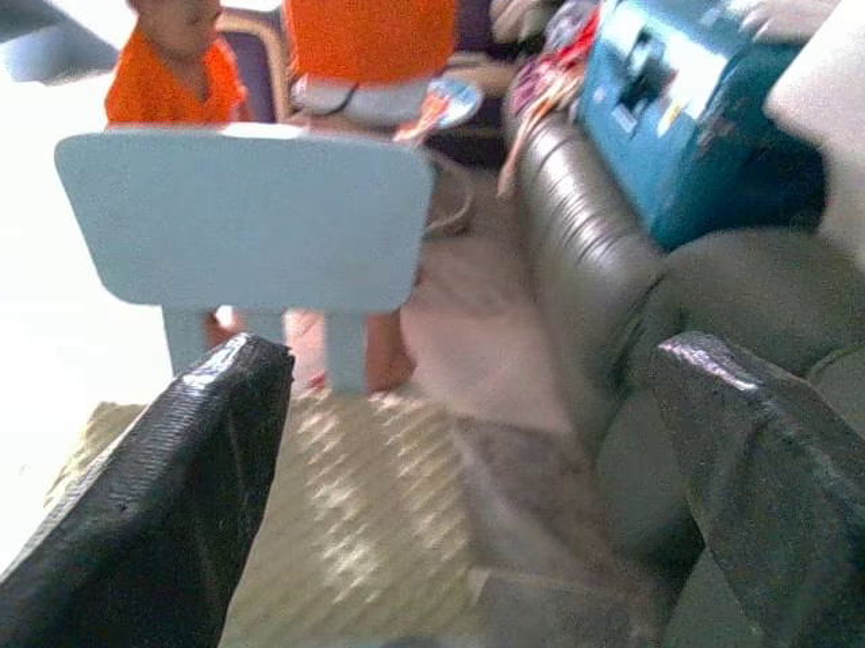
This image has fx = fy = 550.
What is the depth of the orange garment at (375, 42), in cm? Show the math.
True size ~ 26.8 cm
Edge pixels: (292, 42), (454, 42)
Size in pixels = 454 - 292 = 162 px
Distance = focal length * true size / size in pixels = 550 * 26.8 / 162 = 91.0 cm
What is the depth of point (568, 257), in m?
0.934
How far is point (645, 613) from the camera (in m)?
0.846
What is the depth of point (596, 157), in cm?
104.5
